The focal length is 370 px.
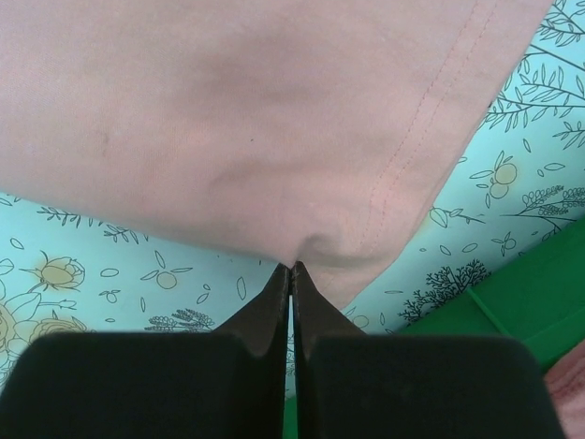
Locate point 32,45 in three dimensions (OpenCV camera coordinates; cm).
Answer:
(-8.9, -5.9, 12.5)

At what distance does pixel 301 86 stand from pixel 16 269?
0.15 metres

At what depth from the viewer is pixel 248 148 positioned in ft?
0.47

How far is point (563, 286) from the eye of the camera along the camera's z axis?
14.3cm

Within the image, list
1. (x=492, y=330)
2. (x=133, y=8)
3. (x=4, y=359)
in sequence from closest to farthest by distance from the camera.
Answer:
1. (x=133, y=8)
2. (x=492, y=330)
3. (x=4, y=359)

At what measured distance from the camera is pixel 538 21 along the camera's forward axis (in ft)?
0.43

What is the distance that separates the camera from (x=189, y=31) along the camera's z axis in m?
0.13

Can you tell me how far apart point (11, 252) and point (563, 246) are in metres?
0.24

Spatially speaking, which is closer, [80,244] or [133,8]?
[133,8]

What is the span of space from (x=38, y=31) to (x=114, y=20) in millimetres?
26

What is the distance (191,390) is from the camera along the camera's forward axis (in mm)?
31

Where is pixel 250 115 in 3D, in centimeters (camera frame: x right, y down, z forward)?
(-1.6, -3.9, 13.9)

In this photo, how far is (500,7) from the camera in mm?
130

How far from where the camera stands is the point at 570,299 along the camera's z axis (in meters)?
0.14

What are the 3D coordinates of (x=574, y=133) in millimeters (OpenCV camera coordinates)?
(120, -37, 155)

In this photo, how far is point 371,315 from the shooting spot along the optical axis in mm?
187

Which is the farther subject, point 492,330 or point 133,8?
point 492,330

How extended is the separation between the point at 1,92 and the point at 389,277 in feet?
0.57

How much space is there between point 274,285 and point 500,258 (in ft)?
0.41

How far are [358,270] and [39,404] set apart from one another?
144 millimetres

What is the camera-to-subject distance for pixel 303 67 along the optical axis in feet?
0.44

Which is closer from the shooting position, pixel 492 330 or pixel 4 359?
pixel 492 330

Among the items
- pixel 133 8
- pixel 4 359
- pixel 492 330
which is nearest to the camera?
pixel 133 8
